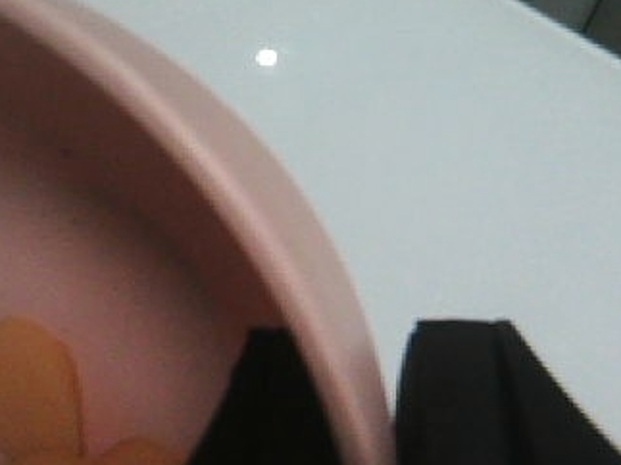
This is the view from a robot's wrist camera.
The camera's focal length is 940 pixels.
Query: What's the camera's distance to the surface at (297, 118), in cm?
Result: Roughly 54.4 cm.
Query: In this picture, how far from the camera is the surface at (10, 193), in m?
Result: That's 0.152 m.
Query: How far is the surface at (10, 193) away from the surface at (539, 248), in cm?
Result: I'd say 39.0 cm.
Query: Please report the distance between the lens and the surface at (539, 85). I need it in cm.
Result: Looks like 62.7 cm.
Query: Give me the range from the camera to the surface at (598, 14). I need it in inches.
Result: I'd say 38.4 in.
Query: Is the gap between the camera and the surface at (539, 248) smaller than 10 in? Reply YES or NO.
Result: NO
